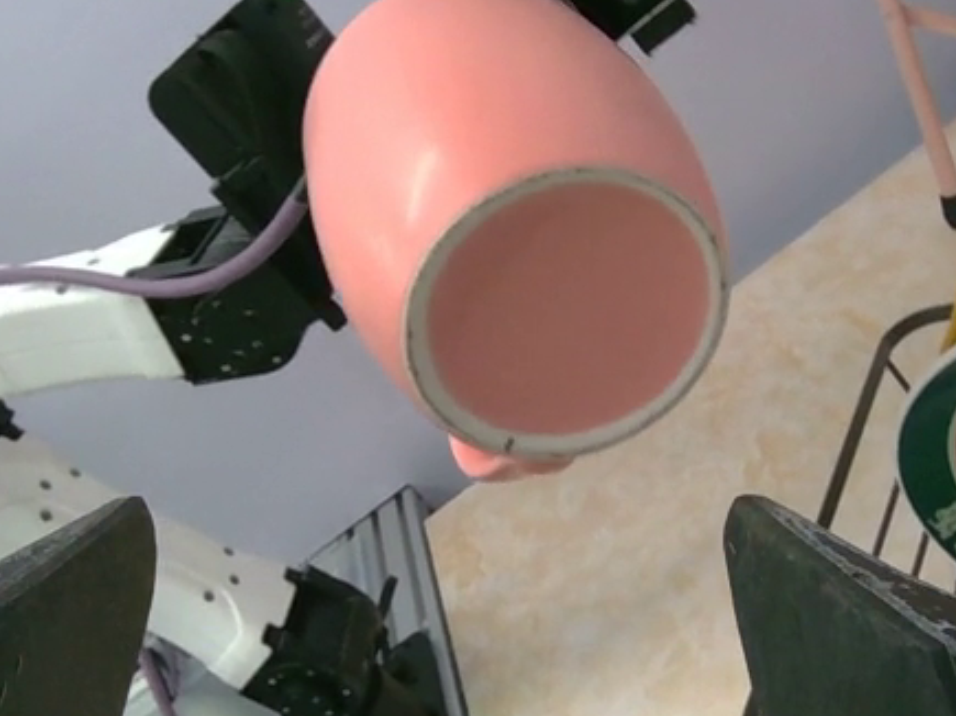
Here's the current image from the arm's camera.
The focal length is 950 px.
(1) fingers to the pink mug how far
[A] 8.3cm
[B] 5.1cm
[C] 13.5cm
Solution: B
